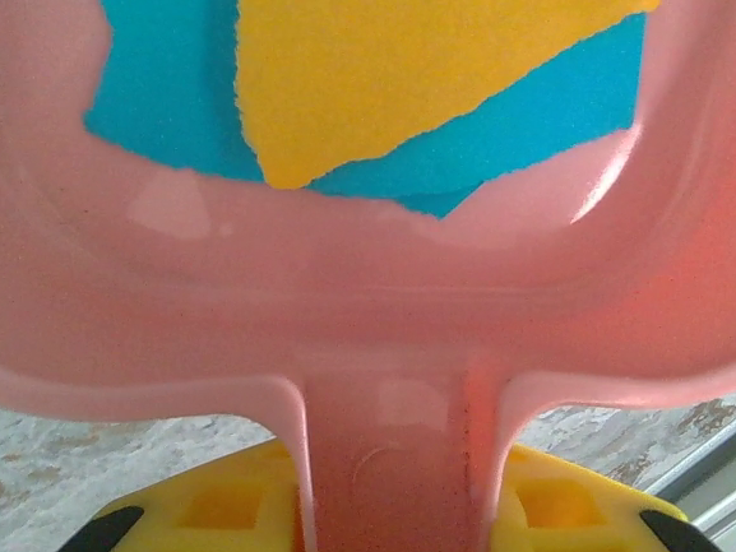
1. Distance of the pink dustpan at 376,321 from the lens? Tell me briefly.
The pink dustpan at 376,321 sits 82 millimetres from the camera.
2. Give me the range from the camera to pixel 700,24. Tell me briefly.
Pixel 700,24 lies at roughly 84 millimetres from the camera.
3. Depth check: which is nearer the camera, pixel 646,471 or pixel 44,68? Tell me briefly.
In the depth comparison of pixel 646,471 and pixel 44,68, the closer one is pixel 44,68.
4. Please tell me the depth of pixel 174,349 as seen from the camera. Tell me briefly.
From where the picture was taken, pixel 174,349 is about 71 millimetres away.
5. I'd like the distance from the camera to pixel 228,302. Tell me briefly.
The distance between the lens and pixel 228,302 is 89 millimetres.
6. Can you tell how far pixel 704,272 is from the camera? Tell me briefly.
Pixel 704,272 lies at roughly 82 millimetres from the camera.
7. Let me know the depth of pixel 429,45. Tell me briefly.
The distance between the lens and pixel 429,45 is 80 millimetres.
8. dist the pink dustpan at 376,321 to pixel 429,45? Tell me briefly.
Straight-line distance, the pink dustpan at 376,321 to pixel 429,45: 46 millimetres.
